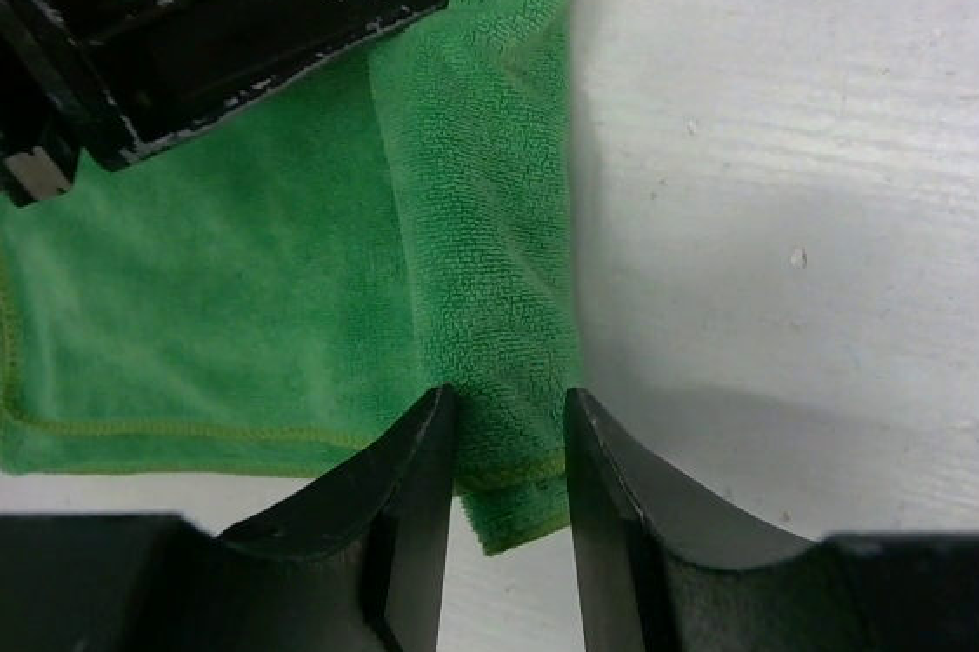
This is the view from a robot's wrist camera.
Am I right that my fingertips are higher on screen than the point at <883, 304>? No.
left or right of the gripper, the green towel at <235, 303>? It's left for the green towel at <235, 303>.
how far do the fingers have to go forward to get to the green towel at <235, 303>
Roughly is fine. Close to 0.06 m.
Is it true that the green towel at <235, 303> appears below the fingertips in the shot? No.
